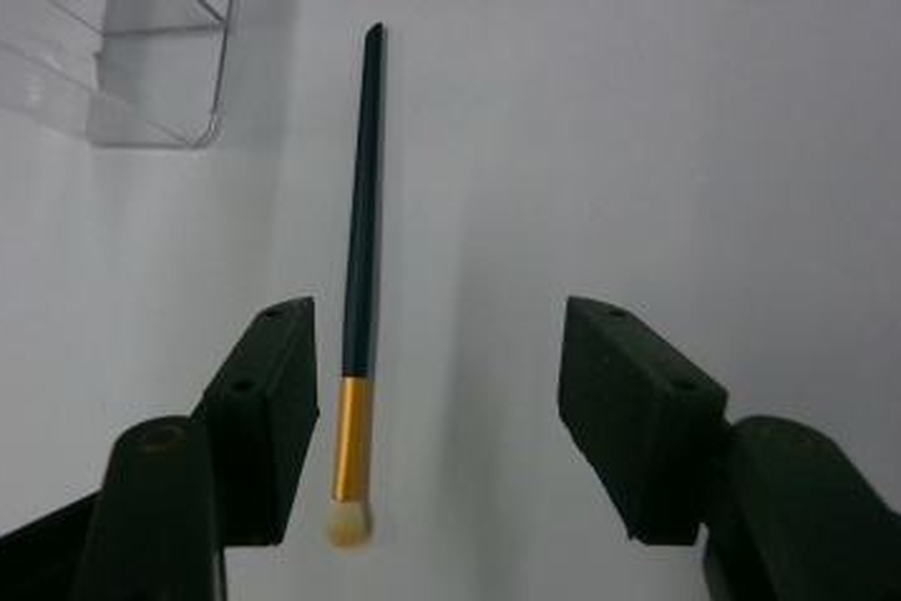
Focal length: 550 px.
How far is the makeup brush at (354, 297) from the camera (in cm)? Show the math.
Real size ≈ 13.9 cm
Edges: (347, 544), (361, 92)
Apparent size = √((361 - 347)² + (544 - 92)²) = 452 px
Depth = focal length × real size / apparent size = 550 × 13.9 / 452 = 16.9 cm
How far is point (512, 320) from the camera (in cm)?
15.3
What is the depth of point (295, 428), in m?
0.083
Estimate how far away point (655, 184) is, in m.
0.144
